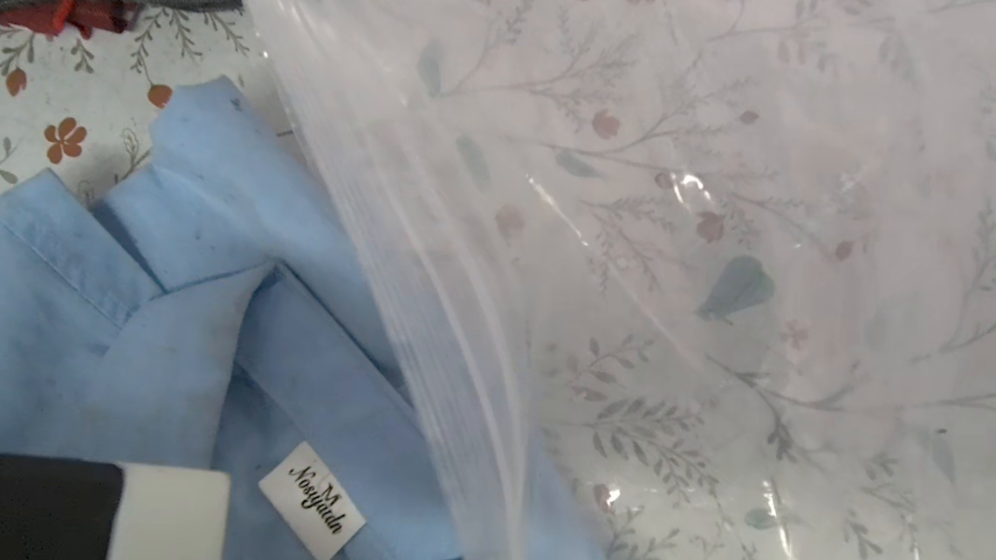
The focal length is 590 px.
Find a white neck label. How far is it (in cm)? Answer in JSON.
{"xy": [312, 515], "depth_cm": 17.1}
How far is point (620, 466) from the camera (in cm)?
21.4
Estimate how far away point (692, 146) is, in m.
0.237
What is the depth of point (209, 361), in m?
0.170
